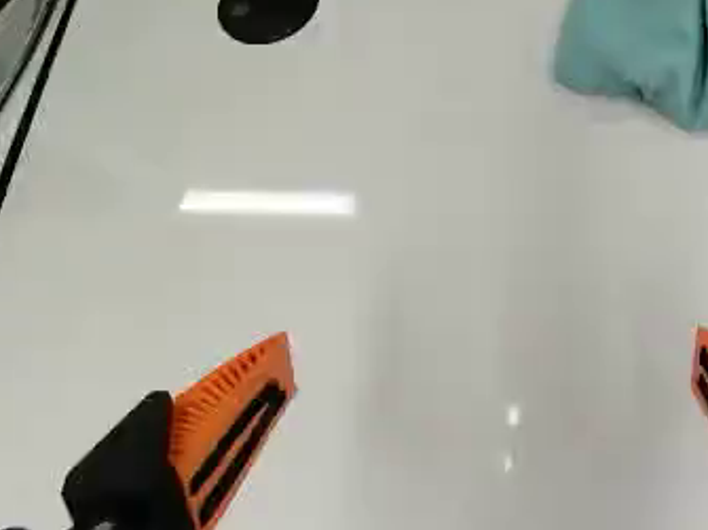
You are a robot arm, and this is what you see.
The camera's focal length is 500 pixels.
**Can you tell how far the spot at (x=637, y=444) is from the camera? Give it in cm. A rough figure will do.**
27 cm

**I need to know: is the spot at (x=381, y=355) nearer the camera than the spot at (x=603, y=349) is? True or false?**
false

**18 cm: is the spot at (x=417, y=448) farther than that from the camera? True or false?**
true

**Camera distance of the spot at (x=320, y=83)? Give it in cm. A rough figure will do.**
42 cm

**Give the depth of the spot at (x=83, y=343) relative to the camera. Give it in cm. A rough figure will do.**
41 cm

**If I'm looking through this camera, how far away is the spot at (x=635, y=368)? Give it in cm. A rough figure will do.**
28 cm

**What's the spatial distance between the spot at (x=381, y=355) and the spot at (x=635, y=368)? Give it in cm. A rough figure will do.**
16 cm

